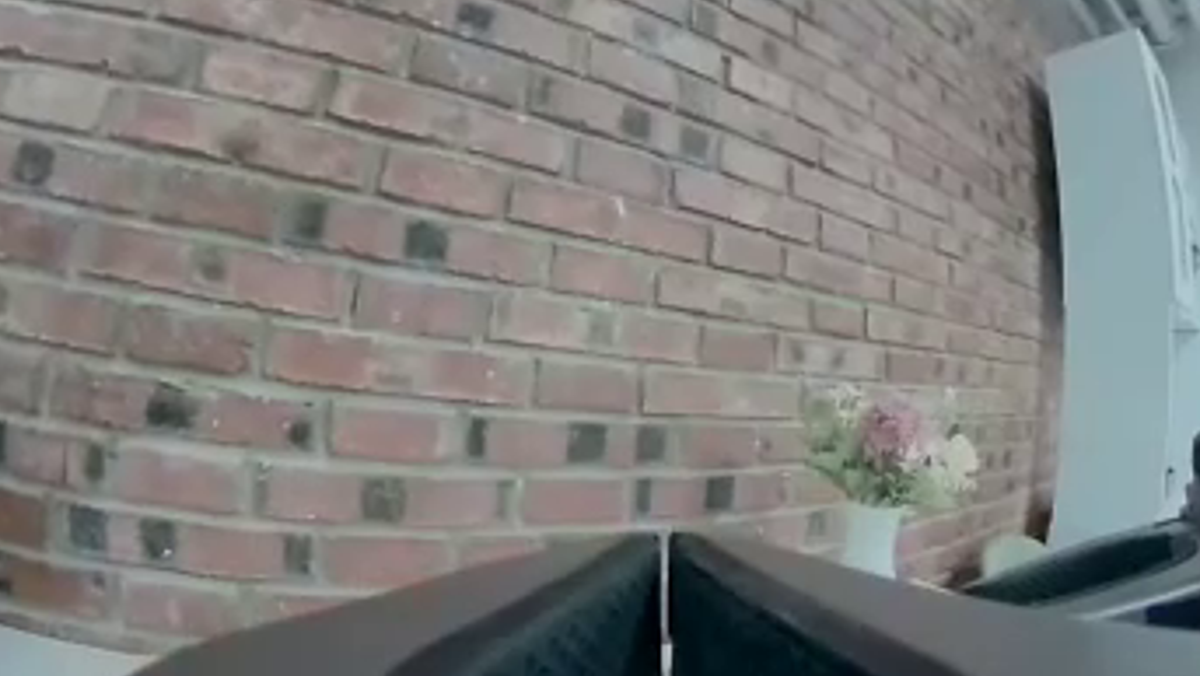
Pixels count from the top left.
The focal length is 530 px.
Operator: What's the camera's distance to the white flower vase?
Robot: Around 47.7 cm.
